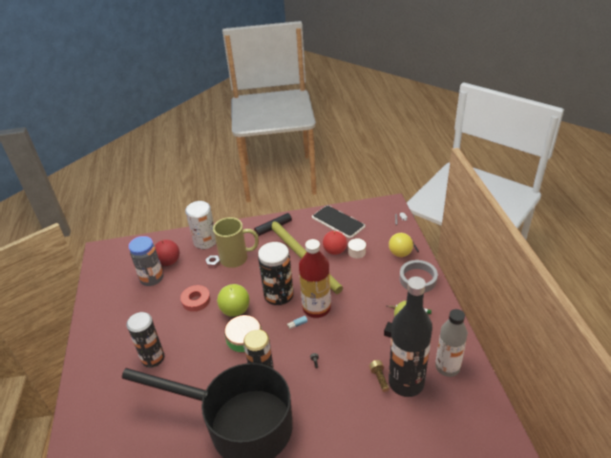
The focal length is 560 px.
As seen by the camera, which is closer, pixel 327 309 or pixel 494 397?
pixel 494 397

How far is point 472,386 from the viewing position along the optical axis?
1.166 m

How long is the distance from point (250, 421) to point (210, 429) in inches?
5.02

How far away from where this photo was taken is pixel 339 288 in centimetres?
137.4

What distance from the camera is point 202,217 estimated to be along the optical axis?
1464 millimetres

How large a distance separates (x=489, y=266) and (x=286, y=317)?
0.566 meters

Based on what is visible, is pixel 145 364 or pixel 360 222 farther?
pixel 360 222

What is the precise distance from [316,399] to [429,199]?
4.601ft

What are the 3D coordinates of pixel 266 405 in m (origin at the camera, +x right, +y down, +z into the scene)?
(-0.080, 0.364, 1.157)

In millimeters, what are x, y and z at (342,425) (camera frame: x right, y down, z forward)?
(73, 392, 1118)

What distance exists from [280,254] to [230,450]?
0.441 metres

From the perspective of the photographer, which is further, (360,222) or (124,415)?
(360,222)

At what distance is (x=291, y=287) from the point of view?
1354 mm

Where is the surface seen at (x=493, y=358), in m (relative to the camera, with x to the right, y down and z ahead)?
(0.524, 0.361, 1.564)

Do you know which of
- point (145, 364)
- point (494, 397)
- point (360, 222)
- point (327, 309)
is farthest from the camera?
point (360, 222)

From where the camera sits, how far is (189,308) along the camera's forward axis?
1.363m

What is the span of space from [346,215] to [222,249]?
0.379m

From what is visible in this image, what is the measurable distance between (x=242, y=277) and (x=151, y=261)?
23.0 cm

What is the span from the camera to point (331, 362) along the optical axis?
1.233m

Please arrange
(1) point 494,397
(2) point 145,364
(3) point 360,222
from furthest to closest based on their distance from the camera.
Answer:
(3) point 360,222
(2) point 145,364
(1) point 494,397

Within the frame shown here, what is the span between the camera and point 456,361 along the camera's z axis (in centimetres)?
115.4

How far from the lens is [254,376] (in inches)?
45.35

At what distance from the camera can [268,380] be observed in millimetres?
1147
